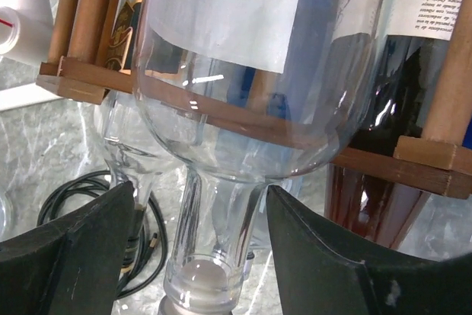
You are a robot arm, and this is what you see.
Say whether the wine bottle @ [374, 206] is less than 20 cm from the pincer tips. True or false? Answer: True
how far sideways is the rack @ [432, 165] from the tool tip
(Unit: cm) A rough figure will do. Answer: Right 8 cm
